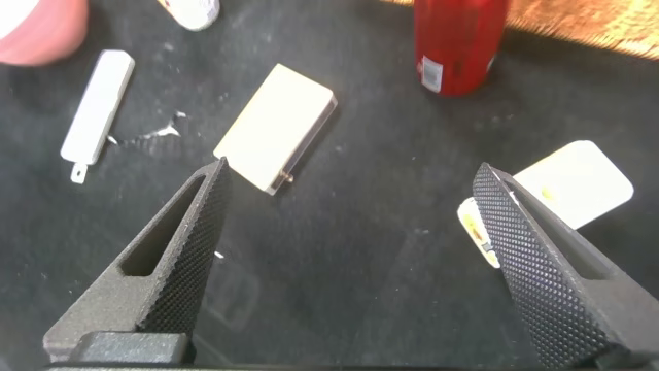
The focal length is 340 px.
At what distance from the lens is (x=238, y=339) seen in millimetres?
258

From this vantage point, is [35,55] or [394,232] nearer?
[394,232]

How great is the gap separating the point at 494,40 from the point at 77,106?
423 millimetres

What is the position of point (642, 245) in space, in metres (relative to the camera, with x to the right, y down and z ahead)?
(0.192, 0.035, 0.202)

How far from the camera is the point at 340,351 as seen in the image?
23.5 centimetres

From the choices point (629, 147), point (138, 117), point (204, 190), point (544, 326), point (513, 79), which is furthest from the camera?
point (138, 117)

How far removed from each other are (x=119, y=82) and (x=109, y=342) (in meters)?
0.37

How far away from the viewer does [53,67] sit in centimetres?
40.4

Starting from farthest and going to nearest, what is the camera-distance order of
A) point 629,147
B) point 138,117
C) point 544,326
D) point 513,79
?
1. point 138,117
2. point 513,79
3. point 629,147
4. point 544,326

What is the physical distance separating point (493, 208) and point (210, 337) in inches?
9.47

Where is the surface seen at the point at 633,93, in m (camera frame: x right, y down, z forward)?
(0.208, -0.065, 0.225)

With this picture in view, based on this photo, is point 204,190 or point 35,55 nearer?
point 204,190

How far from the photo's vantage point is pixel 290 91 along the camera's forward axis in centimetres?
28.2

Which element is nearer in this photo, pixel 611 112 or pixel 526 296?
pixel 526 296

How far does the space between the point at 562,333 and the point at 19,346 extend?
43.9 cm

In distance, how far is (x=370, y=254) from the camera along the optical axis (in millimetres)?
246

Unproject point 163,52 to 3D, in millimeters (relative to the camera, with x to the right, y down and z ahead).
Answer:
(-178, -148, 361)

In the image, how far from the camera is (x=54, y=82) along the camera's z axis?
396mm

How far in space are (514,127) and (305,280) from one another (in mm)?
191

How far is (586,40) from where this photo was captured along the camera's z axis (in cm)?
24.0

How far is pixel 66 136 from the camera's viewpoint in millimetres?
368

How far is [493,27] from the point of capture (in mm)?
199

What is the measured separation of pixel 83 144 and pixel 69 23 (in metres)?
0.15
